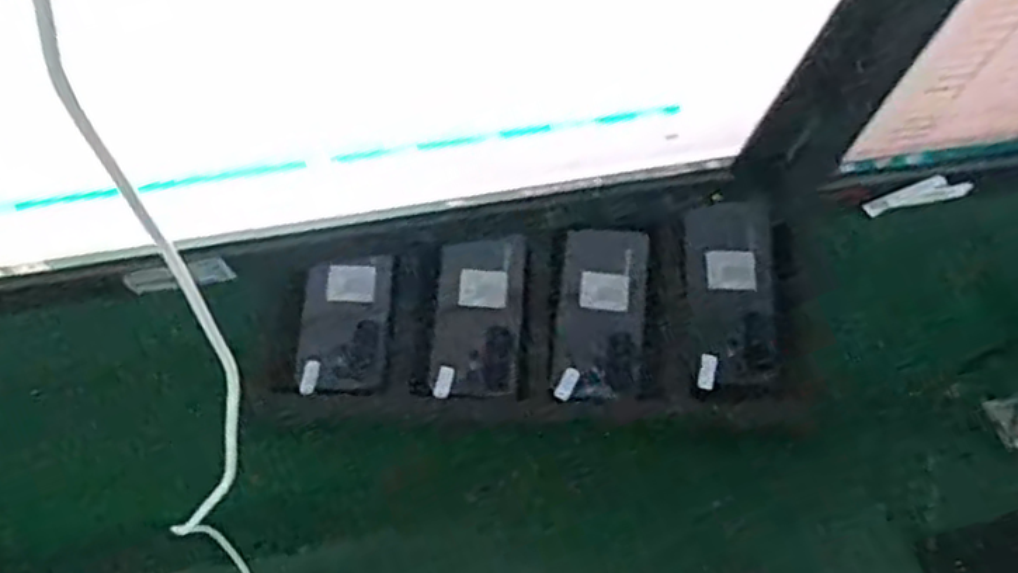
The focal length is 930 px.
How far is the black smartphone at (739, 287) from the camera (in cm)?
81.9
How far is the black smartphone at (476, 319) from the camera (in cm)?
82.6
